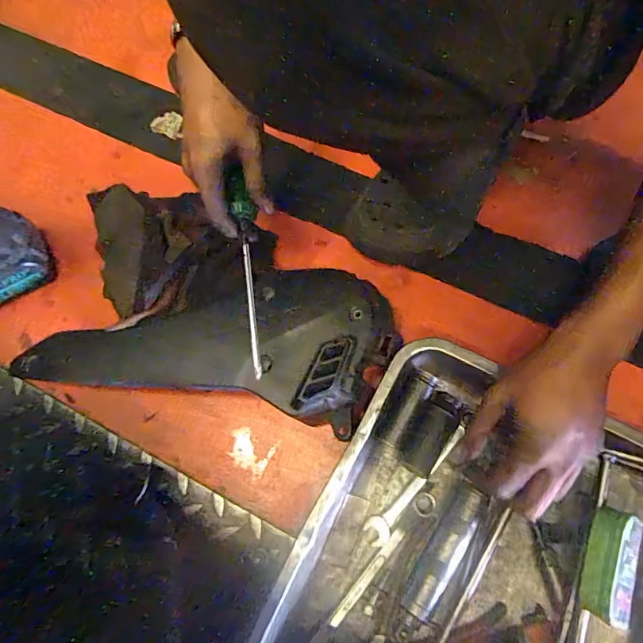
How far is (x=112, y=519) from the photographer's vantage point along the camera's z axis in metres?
0.432

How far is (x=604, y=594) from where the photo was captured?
31.0 centimetres

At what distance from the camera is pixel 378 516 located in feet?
1.354

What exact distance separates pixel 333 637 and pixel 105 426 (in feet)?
0.965

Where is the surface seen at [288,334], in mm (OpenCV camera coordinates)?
(-30, 12, 442)

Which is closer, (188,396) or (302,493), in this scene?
(302,493)

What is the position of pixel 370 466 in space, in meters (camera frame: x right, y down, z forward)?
(0.049, 0.137, 0.422)

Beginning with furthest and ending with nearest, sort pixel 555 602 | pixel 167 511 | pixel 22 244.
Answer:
pixel 22 244 → pixel 167 511 → pixel 555 602

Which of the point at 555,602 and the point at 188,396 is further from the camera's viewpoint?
the point at 188,396

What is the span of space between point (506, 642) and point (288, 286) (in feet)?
1.230

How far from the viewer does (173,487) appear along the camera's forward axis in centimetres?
44.6

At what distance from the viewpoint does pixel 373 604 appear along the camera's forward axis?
38.6 centimetres

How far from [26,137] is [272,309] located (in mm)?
819

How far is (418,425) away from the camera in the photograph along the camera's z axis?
0.410m

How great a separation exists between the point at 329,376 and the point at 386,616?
20.7 cm

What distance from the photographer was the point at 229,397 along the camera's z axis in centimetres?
47.6

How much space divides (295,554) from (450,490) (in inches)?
5.78

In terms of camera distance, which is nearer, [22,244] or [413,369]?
[413,369]

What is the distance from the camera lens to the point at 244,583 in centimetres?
40.5

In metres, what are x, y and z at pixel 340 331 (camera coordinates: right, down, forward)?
(0.021, 0.009, 0.432)

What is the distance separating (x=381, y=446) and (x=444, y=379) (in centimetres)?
8.8

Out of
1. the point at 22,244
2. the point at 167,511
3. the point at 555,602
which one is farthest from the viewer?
the point at 22,244

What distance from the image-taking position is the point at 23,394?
0.497 m
